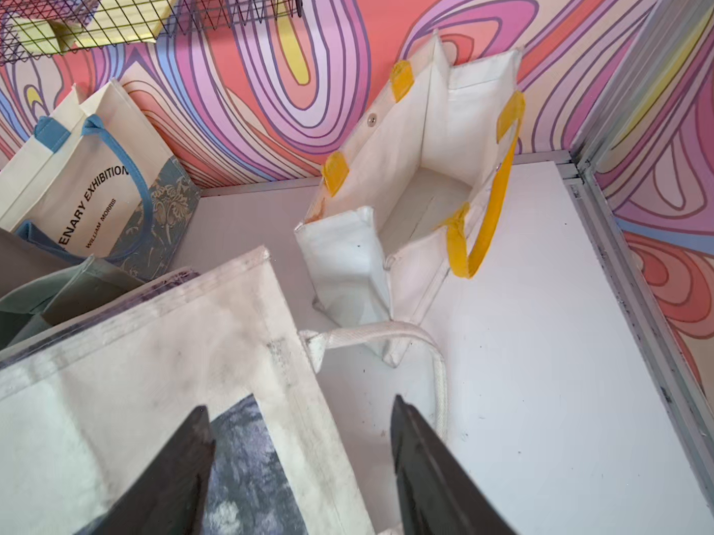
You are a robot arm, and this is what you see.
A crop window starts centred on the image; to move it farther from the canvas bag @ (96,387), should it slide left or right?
right
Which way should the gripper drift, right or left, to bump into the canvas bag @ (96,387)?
left
